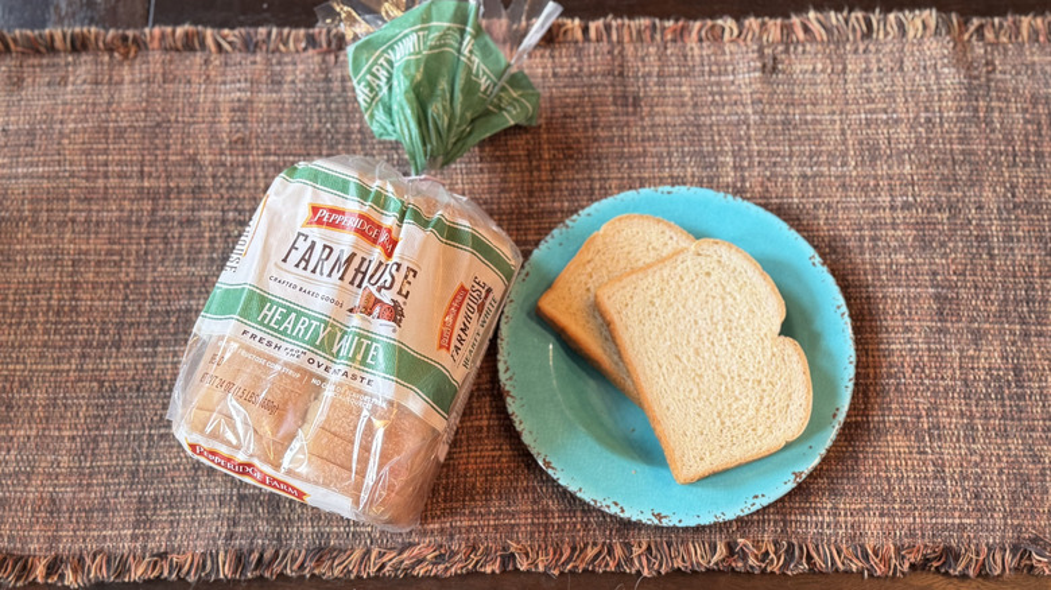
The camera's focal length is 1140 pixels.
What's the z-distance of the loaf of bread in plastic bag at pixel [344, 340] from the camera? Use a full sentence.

The loaf of bread in plastic bag at pixel [344, 340] appears at a camera distance of 63.1cm.

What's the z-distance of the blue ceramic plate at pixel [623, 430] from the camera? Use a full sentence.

The blue ceramic plate at pixel [623, 430] appears at a camera distance of 71.9cm.

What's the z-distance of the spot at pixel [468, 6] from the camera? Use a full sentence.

The spot at pixel [468, 6] appears at a camera distance of 73.4cm.

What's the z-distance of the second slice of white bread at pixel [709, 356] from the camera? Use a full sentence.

The second slice of white bread at pixel [709, 356] appears at a camera distance of 69.9cm.

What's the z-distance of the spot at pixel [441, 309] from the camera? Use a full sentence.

The spot at pixel [441, 309] appears at a camera distance of 64.3cm.

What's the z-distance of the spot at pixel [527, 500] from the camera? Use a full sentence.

The spot at pixel [527, 500] appears at a camera distance of 70.8cm.

